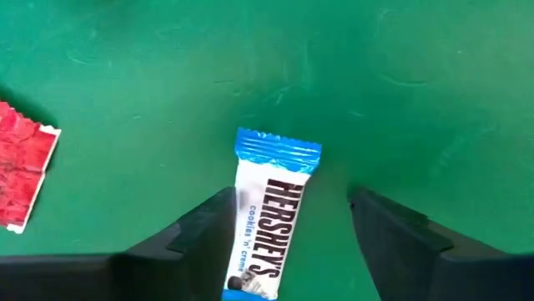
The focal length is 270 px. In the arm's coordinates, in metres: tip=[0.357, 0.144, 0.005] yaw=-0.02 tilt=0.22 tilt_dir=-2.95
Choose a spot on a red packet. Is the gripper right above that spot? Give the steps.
Red packet: pixel (28, 139)
Going straight down, the gripper lands at: (297, 196)
Error right in the picture ≈ -0.130 m
Error up in the picture ≈ 0.013 m
Picture right, in the arm's axes = (cos(yaw), sin(yaw)) = (cos(-0.02), sin(-0.02)) = (1.000, -0.020)
Picture up, in the arm's axes = (-sin(yaw), cos(yaw)) = (0.020, 1.000)
Move = error right * picture right + error up * picture up = -0.130 * (1.000, -0.020) + 0.013 * (0.020, 1.000) = (-0.130, 0.016) m
Target = tip + move = (0.357, 0.144) + (-0.130, 0.016) = (0.227, 0.160) m
Length of the move = sqrt((-0.130)^2 + 0.016^2) = 0.131 m
Lined up (within 0.02 m)? 0.131 >= 0.02, so no
